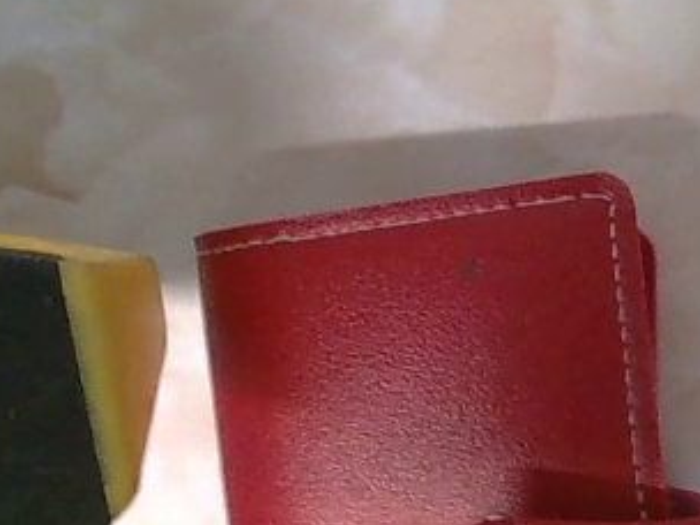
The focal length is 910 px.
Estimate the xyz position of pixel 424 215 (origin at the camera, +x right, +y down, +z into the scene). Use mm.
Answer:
(11, -7, 131)

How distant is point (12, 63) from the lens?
0.627 feet

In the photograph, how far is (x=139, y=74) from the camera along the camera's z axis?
0.177 metres

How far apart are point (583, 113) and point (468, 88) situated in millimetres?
19

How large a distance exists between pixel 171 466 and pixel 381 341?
0.065 metres

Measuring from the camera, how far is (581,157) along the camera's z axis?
5.50 inches

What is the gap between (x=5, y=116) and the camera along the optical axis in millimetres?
192

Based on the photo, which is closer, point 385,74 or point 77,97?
point 385,74

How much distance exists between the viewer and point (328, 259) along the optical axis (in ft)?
0.451

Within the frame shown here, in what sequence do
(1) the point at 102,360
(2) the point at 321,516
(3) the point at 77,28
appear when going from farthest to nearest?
(3) the point at 77,28, (2) the point at 321,516, (1) the point at 102,360

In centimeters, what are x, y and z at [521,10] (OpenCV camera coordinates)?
(2.7, -3.9, 14.3)

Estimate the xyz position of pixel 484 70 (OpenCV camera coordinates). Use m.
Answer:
(0.022, -0.030, 0.147)

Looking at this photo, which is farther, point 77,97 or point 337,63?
point 77,97

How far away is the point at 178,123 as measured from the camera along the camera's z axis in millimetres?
174

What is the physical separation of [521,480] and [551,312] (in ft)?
0.080

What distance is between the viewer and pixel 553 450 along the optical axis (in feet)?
0.406

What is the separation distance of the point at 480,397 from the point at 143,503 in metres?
0.085

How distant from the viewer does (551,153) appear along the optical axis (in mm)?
142

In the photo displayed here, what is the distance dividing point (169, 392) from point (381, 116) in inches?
2.64

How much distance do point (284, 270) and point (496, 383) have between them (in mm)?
37

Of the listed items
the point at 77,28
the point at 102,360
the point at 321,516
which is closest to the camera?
the point at 102,360

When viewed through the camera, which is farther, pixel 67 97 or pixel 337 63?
pixel 67 97

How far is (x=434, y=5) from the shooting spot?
0.493 ft
